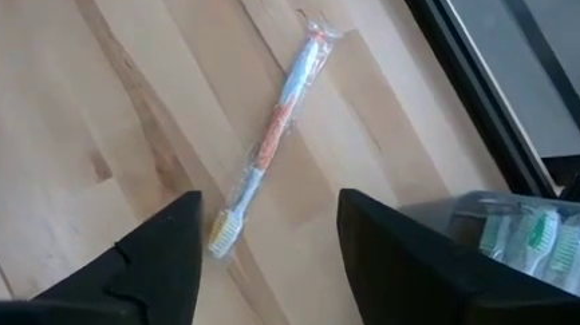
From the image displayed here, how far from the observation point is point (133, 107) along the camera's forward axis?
0.288 metres

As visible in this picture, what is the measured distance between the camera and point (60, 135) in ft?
0.888

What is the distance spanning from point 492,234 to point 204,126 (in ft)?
0.664

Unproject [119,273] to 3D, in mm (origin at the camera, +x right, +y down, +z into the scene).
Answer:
(-25, 17, 63)

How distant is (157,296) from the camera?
2.55 inches

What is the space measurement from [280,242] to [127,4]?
20.0 cm

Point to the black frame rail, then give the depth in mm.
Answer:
(456,35), 365 mm

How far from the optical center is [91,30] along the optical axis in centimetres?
28.4

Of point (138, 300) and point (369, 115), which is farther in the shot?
point (369, 115)

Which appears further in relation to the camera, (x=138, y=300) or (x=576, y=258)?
(x=576, y=258)

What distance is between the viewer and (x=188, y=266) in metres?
0.086

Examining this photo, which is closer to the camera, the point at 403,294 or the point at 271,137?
the point at 403,294

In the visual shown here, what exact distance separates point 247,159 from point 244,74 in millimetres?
63

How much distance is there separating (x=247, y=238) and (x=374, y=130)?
0.129 meters

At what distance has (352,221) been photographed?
99 mm

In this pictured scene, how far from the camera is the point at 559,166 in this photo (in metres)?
0.387

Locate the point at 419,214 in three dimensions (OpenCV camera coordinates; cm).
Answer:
(9.4, 3.8, 33.6)

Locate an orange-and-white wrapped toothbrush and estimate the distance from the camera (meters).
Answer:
[272, 142], 0.313 meters

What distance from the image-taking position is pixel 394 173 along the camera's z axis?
0.349m
